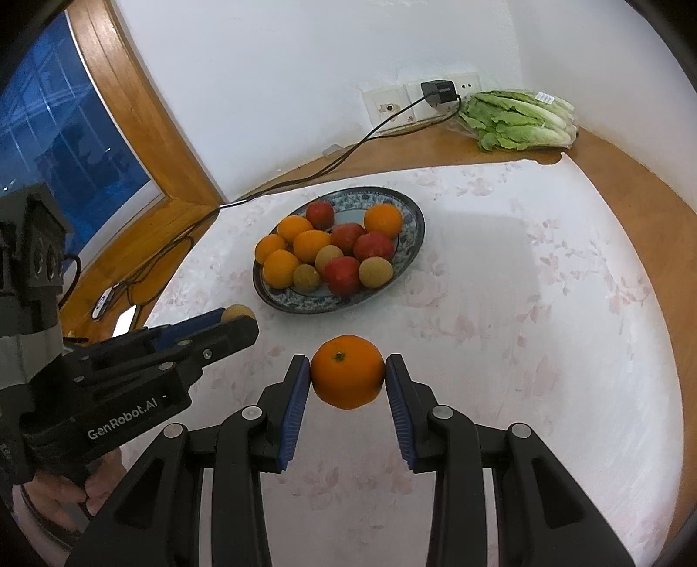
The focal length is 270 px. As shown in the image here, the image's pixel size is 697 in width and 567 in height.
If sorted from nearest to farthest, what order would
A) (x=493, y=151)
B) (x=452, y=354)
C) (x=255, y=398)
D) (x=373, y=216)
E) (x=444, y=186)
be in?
(x=452, y=354), (x=255, y=398), (x=373, y=216), (x=444, y=186), (x=493, y=151)

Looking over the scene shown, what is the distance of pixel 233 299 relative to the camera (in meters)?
0.274

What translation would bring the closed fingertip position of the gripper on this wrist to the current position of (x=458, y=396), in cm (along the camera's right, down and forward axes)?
(6.6, 2.7, 1.9)

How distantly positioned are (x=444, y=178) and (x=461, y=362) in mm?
236

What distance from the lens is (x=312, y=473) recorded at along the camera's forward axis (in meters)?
0.144

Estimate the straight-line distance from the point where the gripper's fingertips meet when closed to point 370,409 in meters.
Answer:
0.051

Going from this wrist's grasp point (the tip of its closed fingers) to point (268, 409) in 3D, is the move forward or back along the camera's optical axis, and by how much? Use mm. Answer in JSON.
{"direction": "back", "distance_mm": 48}

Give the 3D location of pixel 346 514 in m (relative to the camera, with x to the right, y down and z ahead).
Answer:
(-0.002, 0.132, 0.121)

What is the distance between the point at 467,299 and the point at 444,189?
15.9 centimetres

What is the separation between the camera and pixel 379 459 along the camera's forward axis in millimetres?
139

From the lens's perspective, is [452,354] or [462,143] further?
[462,143]

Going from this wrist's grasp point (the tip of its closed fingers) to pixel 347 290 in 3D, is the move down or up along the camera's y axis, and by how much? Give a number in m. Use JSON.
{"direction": "up", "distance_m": 0.039}

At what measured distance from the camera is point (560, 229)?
187 millimetres

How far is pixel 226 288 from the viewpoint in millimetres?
292

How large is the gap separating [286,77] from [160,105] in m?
0.235

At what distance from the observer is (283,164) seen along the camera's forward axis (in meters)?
0.469

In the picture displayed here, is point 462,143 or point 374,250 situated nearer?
point 374,250

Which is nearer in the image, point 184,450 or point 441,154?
point 184,450

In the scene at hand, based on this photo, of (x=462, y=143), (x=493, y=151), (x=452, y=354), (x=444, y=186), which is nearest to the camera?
(x=452, y=354)

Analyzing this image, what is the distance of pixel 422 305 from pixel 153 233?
22.09 inches

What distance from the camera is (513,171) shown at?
263 millimetres

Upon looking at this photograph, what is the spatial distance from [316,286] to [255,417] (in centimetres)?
16.0

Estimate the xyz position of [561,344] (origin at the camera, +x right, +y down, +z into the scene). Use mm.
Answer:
(142, 34, 136)

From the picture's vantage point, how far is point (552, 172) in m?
0.244

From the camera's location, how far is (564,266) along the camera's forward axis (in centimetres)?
16.6

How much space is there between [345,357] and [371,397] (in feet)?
0.073

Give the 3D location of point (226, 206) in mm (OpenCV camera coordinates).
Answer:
(-234, -168, 456)
